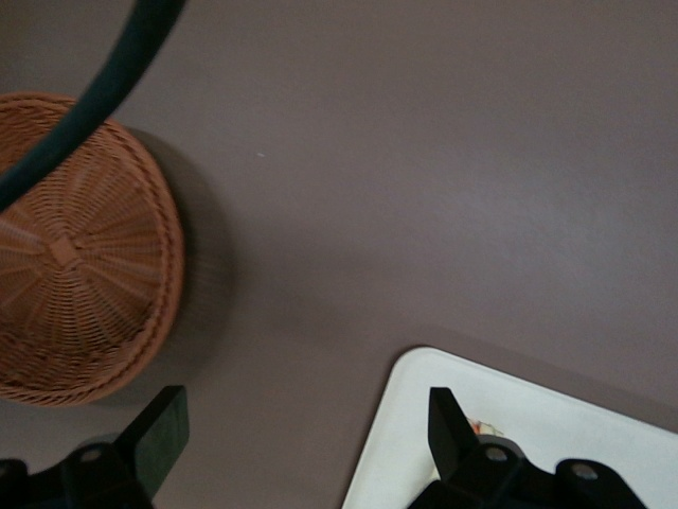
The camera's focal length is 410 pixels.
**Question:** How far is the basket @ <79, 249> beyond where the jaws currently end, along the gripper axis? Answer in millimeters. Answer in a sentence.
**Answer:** Ignoring sideways offset, the basket @ <79, 249> is ahead of the fingertips along the gripper's pointing direction by 257 millimetres.

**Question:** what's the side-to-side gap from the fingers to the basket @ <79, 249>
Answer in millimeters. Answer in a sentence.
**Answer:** Taken left-right from the claw, the basket @ <79, 249> is located 251 millimetres left.

